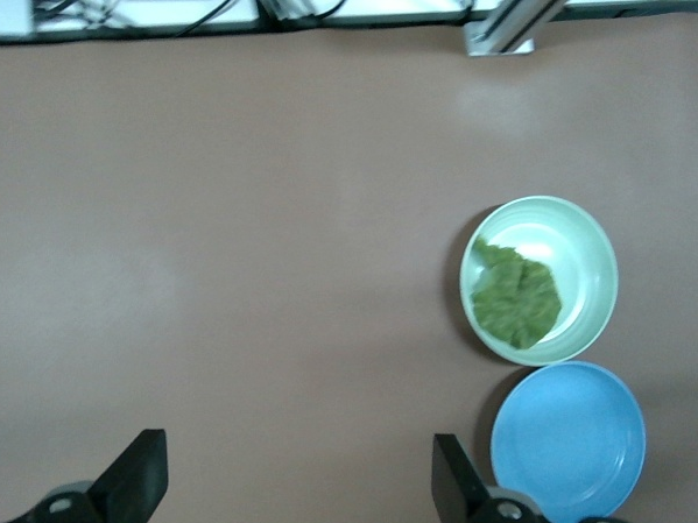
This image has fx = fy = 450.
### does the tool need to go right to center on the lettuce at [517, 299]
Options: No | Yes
Yes

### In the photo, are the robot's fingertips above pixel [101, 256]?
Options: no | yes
no

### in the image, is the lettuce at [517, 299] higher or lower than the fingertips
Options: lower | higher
higher

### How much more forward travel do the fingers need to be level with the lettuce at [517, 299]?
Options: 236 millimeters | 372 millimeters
372 millimeters

